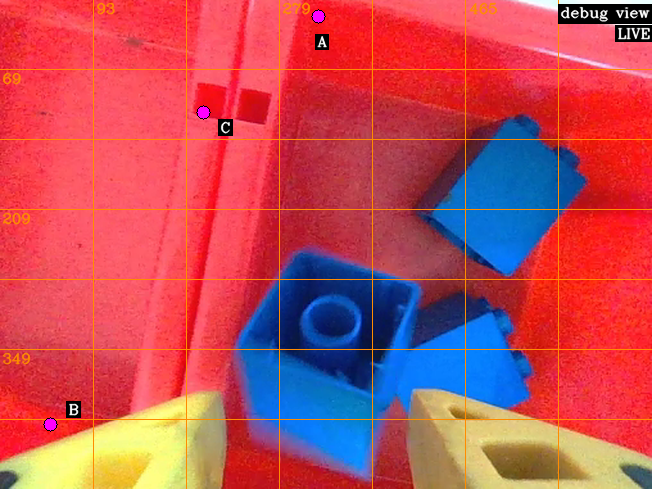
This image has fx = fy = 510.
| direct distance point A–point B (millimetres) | 172 |
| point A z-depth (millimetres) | 112 |
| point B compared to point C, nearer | point C |
